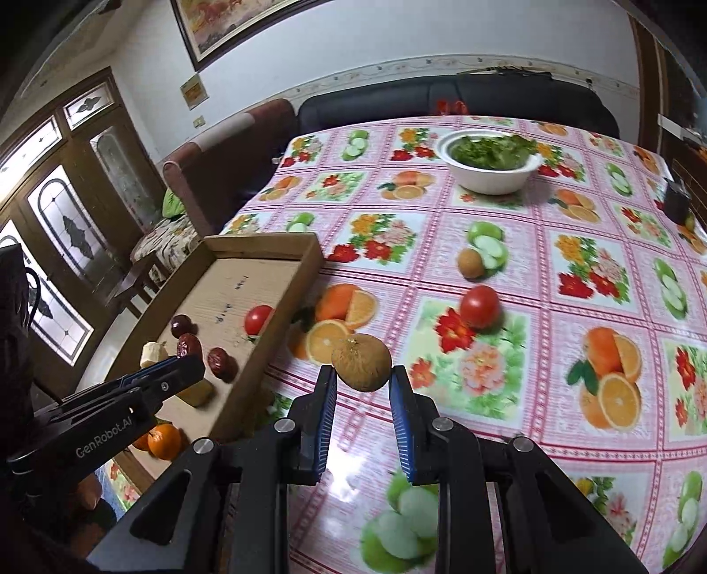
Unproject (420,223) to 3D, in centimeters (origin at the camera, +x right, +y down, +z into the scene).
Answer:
(6.9, -9.4, 30.1)

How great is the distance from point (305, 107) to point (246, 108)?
70.2 cm

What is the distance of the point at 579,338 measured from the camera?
166 mm

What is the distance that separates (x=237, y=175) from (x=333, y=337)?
1427 millimetres

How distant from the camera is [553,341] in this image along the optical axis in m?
0.17

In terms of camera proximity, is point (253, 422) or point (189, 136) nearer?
point (253, 422)

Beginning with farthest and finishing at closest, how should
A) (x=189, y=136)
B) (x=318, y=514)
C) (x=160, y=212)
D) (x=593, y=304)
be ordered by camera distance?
(x=160, y=212), (x=189, y=136), (x=593, y=304), (x=318, y=514)

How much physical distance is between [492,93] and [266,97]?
1542mm

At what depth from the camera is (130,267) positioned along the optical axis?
218.7 centimetres

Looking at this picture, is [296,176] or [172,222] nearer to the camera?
[296,176]

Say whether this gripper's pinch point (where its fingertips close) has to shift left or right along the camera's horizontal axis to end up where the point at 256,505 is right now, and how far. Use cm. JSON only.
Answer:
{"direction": "left", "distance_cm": 2.3}

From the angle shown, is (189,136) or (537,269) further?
(189,136)

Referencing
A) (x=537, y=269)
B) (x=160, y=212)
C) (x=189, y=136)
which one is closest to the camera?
(x=537, y=269)

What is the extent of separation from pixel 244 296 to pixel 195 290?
0.343 ft

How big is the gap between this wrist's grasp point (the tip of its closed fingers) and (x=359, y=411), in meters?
0.07

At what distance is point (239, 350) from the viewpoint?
23.9 centimetres

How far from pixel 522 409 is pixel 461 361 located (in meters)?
0.06

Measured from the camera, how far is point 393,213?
1.074 ft

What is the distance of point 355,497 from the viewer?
14.1 centimetres

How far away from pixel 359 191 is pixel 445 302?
0.801 feet

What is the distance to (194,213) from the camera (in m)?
1.17

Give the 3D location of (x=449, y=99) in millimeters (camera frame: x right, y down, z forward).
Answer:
(431, -999, 1000)

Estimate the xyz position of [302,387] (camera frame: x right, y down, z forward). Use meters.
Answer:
(-0.047, 0.066, 0.205)

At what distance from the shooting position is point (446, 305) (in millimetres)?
224

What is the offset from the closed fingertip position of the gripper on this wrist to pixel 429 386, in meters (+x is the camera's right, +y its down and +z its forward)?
(0.047, 0.022, 0.053)

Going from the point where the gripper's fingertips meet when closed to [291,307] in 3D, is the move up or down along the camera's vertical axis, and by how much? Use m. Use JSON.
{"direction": "up", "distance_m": 0.033}

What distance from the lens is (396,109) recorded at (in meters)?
1.16
